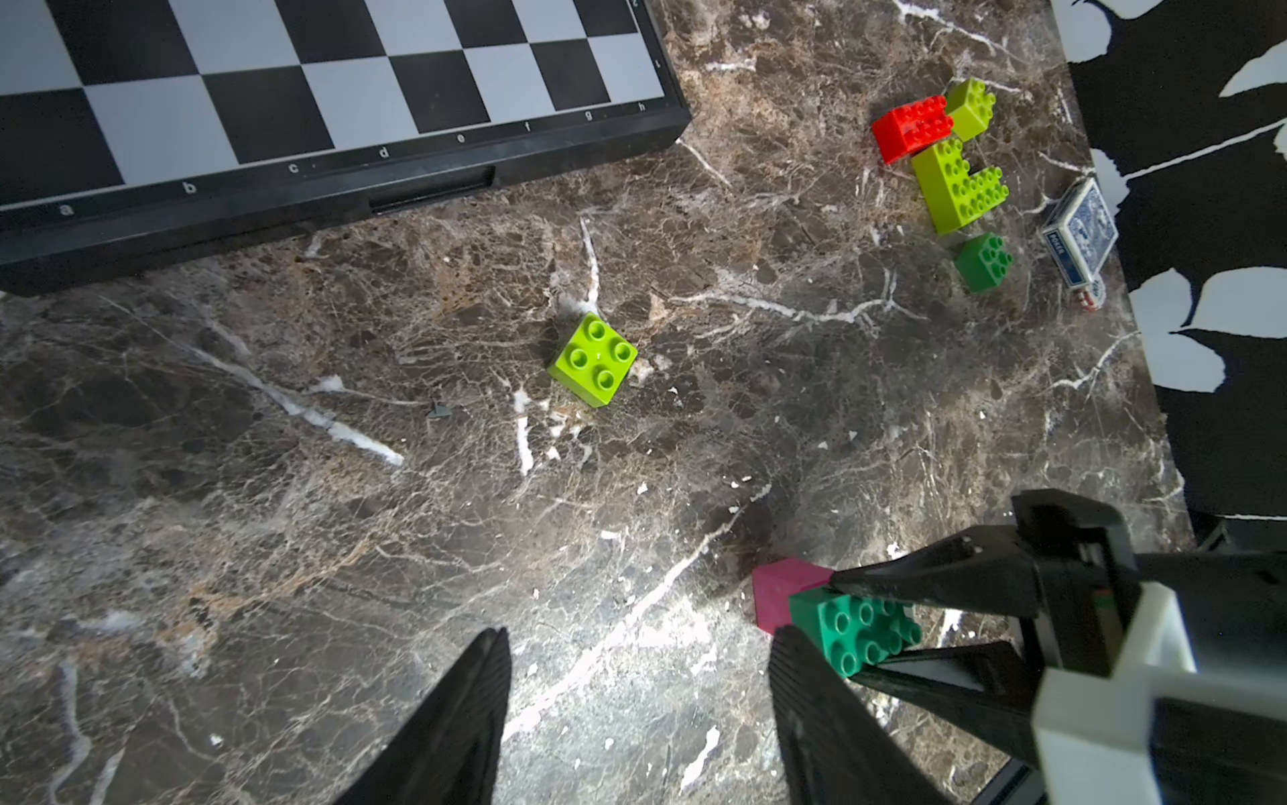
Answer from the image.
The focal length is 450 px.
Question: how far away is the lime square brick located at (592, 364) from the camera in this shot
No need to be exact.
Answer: 217 mm

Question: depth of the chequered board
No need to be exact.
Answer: 152 mm

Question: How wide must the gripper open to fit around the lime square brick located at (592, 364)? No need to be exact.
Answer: 31 mm

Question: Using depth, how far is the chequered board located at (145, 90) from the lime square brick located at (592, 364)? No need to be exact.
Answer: 180 mm

